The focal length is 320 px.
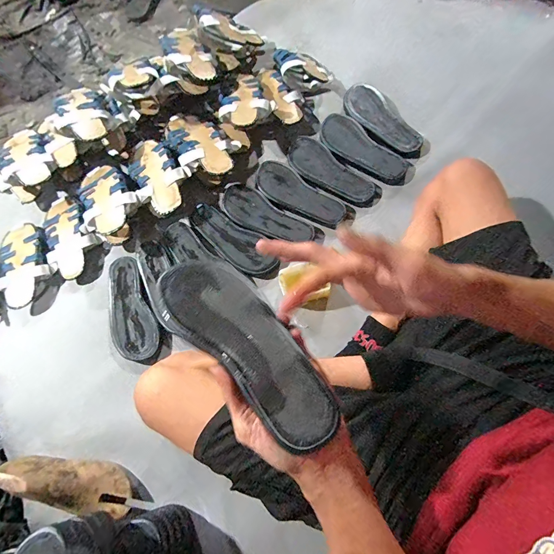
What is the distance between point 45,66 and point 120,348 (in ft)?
2.855

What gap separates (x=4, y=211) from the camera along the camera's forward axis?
79.2 cm

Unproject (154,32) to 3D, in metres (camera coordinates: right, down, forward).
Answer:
(-0.359, -0.715, 0.935)

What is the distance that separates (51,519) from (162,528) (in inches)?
8.04

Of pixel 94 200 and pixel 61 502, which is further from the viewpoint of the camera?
pixel 94 200

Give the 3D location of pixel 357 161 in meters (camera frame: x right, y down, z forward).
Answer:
(0.181, -0.261, 0.722)

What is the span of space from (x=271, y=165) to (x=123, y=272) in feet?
1.355

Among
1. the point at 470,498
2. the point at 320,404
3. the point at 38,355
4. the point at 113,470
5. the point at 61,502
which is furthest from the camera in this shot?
the point at 38,355

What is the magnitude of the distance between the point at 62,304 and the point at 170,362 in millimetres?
386

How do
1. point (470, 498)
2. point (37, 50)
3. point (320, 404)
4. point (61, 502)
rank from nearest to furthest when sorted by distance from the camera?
1. point (320, 404)
2. point (470, 498)
3. point (61, 502)
4. point (37, 50)

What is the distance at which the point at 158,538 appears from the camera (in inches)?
20.67

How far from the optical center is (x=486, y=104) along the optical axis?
27.52 inches

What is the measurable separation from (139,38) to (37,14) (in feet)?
1.246

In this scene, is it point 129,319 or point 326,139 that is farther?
point 326,139

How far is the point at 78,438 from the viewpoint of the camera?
598mm

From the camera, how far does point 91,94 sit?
2.541 ft

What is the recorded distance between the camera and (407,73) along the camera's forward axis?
773mm

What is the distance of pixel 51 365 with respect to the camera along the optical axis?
0.646 meters

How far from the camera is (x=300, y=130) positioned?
0.769 metres

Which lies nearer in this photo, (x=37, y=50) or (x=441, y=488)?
(x=441, y=488)

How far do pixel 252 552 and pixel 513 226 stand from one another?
0.670 m

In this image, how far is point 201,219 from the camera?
728mm

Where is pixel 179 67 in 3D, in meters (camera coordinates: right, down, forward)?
(-0.229, -0.494, 0.751)
